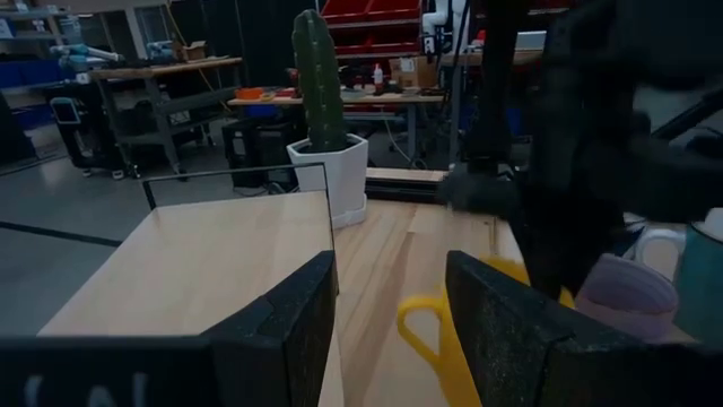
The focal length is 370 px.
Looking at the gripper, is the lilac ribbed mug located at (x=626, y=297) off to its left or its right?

My answer: right.

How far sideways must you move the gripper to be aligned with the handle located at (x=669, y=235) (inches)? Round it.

That's 12 in to the right.

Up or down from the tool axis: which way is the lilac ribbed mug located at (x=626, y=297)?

You'd move down.

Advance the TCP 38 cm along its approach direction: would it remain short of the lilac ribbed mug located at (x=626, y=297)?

no

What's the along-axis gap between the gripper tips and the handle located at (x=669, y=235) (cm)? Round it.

Estimated 26 cm.

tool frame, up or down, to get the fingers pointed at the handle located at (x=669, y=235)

You'd move down.

